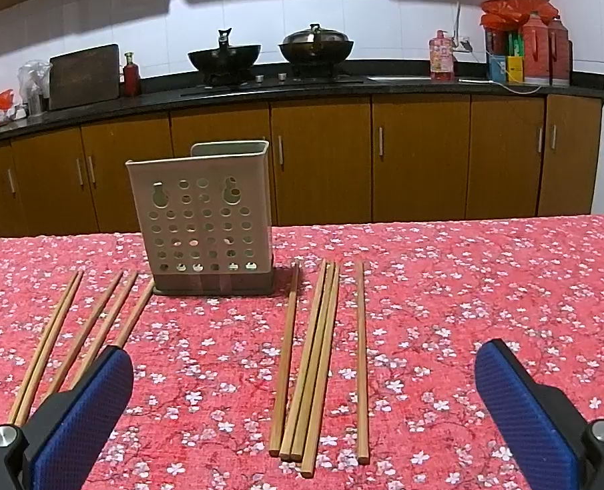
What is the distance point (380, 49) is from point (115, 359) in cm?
212.5

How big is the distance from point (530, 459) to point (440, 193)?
167.2 cm

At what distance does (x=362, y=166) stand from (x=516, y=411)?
5.056 ft

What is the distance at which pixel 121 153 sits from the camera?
1482 mm

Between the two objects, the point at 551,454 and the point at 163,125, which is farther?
the point at 163,125

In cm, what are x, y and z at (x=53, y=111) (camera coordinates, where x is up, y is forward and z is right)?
(68.6, 179.6, -130.7)

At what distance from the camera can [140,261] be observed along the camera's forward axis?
0.490 m

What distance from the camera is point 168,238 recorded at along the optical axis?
1.287 feet

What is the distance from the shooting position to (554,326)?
12.67 inches

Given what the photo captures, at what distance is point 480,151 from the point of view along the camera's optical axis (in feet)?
5.147

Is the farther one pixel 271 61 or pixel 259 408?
pixel 271 61

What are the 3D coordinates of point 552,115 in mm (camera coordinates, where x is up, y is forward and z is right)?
(560, 1510, 1105)

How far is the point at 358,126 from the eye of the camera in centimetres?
150.8

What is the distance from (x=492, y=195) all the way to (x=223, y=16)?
1.539m

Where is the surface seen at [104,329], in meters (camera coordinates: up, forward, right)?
(-0.081, 0.350, -0.185)

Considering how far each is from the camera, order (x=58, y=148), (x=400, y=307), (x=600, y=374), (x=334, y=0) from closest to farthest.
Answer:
(x=600, y=374) < (x=400, y=307) < (x=58, y=148) < (x=334, y=0)

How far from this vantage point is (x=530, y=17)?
1.537m

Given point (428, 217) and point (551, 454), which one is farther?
point (428, 217)

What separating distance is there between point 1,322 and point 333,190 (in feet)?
4.473

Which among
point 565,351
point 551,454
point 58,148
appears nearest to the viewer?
point 551,454

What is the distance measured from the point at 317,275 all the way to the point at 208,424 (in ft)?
0.738

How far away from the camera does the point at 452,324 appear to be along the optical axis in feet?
1.135

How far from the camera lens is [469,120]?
1.515 meters
